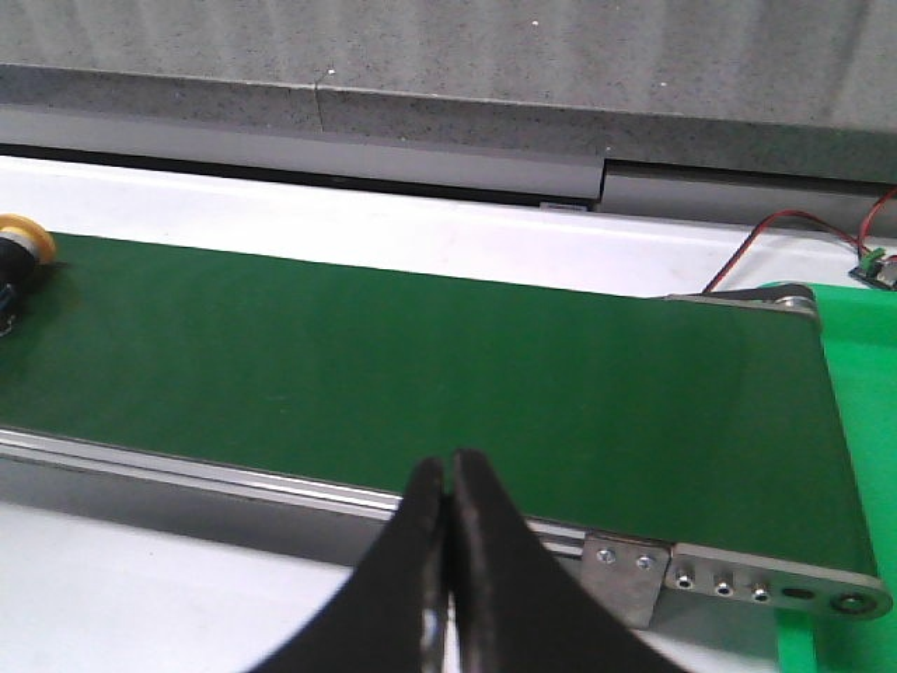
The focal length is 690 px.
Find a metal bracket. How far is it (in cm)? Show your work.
Position in the image: (624, 568)
Endpoints: (580, 574), (660, 587)
Apparent size = sqrt((660 - 580)^2 + (587 - 574)^2) = 81 px
Actual size ≈ 3.3 cm
Distance = focal length * actual size / apparent size = 690 * 3.3 / 81 = 28.1 cm
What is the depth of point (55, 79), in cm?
58.1
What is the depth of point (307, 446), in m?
0.320
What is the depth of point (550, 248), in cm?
53.8
